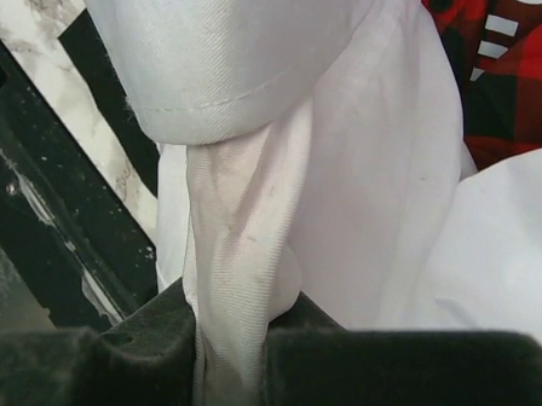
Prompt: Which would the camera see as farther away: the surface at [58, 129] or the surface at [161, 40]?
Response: In terms of distance to the camera, between the surface at [58, 129] and the surface at [161, 40] the larger belongs to the surface at [58, 129].

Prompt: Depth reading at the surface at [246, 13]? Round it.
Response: The distance from the camera to the surface at [246, 13] is 7 centimetres.

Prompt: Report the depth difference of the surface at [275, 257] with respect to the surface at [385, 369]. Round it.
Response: Relative to the surface at [385, 369], the surface at [275, 257] is further back by 4 centimetres.

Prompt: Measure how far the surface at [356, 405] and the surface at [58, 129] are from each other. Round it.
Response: The Euclidean distance from the surface at [356, 405] to the surface at [58, 129] measures 45 centimetres.

